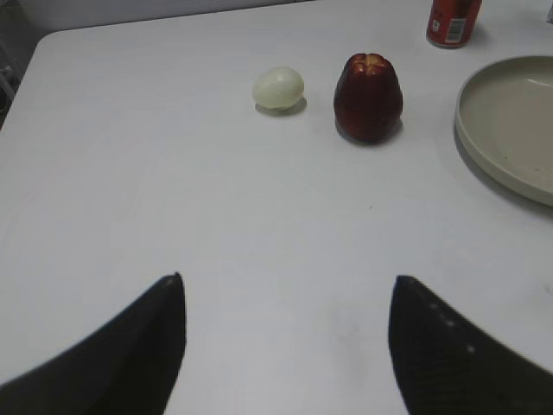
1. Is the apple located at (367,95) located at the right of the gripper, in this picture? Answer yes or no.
yes
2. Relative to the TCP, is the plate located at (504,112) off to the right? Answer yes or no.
yes
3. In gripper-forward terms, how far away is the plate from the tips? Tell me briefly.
329 mm or so.
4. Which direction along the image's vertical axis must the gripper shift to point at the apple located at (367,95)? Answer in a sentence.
I'd say up.
